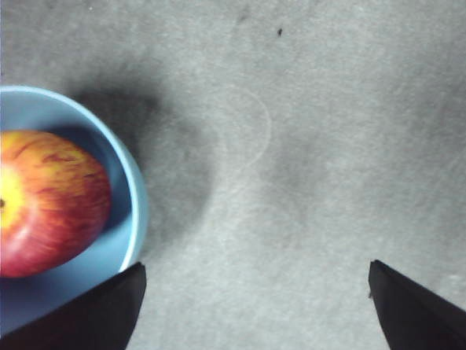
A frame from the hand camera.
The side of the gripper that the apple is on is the left.
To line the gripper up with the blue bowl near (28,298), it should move 5.1 inches to the left and 2.3 inches down.
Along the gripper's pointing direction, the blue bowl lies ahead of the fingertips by 2.4 inches.
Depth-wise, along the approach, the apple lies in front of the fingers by 1.8 inches.
